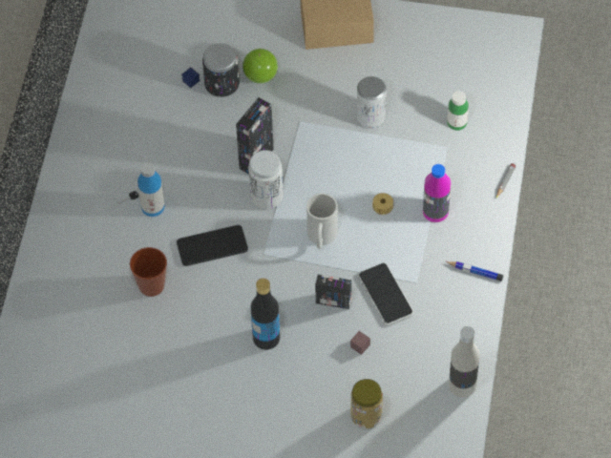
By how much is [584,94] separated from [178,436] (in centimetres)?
176.0

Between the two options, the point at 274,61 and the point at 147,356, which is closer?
the point at 147,356

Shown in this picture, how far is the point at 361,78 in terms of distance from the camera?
16.946 feet

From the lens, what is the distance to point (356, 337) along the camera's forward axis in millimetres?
4764

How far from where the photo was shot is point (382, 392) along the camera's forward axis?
4624 mm

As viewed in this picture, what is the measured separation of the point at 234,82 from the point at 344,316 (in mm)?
651

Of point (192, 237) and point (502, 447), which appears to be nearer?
point (192, 237)

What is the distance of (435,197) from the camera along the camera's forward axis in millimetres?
4860

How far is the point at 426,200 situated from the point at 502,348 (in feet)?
2.35

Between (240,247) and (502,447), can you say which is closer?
(240,247)

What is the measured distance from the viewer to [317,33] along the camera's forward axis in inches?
203.31

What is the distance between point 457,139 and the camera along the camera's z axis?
16.633ft

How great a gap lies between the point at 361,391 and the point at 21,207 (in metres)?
0.89

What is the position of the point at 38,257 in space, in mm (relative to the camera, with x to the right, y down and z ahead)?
(-595, 63, 4920)

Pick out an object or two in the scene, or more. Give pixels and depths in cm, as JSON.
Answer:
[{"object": "marker", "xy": [476, 270], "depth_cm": 486.6}, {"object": "jar", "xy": [265, 179], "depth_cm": 487.2}]

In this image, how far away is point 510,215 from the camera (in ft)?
16.27

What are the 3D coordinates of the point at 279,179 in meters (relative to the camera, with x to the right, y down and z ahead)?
(-0.058, -0.109, 4.897)

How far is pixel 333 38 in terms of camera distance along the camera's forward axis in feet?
17.02
